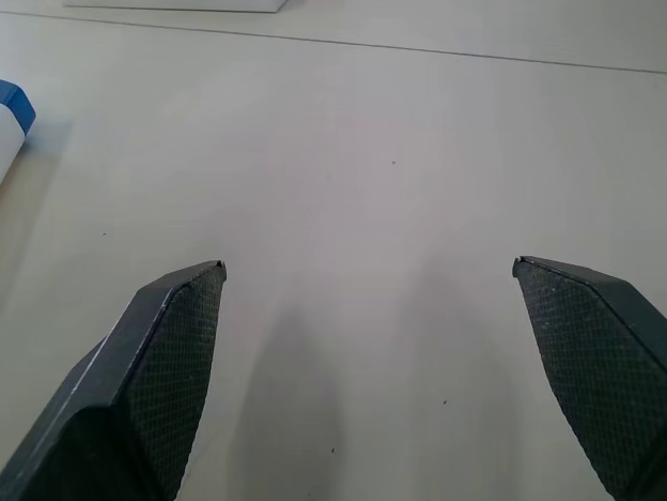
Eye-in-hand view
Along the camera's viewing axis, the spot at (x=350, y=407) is 4 inches out.
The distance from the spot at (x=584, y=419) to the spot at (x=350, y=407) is 2 inches.
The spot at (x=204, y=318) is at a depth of 3 inches.
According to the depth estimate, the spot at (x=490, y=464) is 4 inches from the camera.
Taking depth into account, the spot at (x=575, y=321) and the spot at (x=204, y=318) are 3 inches apart.
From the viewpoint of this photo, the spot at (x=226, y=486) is 4 inches away.
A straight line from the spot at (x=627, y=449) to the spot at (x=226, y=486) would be 3 inches long.
